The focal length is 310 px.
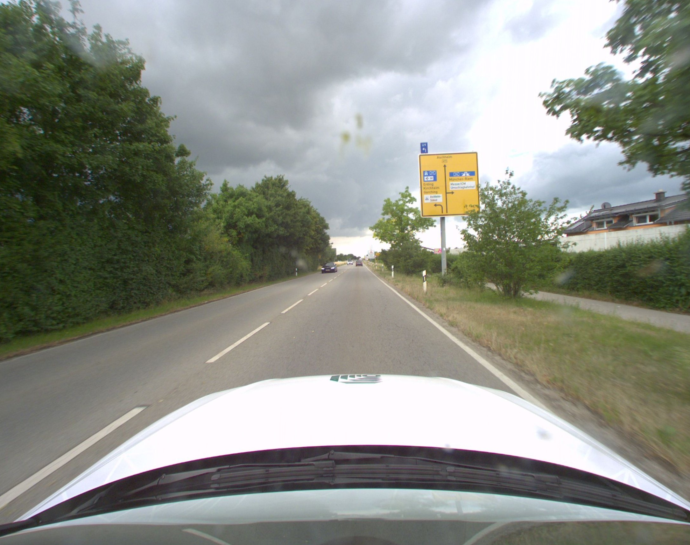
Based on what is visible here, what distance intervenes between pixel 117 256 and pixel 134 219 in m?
3.57

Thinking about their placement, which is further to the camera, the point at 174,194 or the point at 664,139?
the point at 174,194

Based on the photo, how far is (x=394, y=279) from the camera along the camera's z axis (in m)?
20.7

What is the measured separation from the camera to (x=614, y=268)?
10.9 metres

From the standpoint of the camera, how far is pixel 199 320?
30.0 ft

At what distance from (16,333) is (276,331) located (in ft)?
19.1

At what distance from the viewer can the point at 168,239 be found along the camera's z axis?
1299 cm

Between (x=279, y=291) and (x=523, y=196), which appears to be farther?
(x=279, y=291)

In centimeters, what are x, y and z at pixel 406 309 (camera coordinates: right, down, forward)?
(187, 109, 936)

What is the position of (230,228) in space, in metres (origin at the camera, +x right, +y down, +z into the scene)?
(-8.31, -3.18, 22.47)

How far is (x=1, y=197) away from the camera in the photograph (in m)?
7.06

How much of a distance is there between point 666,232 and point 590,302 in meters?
3.08

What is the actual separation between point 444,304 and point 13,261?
34.9 feet

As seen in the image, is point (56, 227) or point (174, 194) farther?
point (174, 194)

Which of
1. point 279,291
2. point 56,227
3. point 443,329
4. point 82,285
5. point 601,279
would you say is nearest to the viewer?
point 443,329

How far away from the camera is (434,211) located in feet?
56.7

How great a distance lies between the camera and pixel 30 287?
7584mm

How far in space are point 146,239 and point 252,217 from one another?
11.1m

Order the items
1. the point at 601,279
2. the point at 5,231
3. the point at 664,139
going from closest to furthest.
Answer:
the point at 664,139 < the point at 5,231 < the point at 601,279

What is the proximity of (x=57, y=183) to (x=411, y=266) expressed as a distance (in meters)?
21.5

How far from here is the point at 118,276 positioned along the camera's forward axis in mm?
10125

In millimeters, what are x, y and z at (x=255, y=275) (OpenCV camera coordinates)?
(-6897, 203, 24061)

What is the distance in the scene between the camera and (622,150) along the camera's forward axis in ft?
13.2
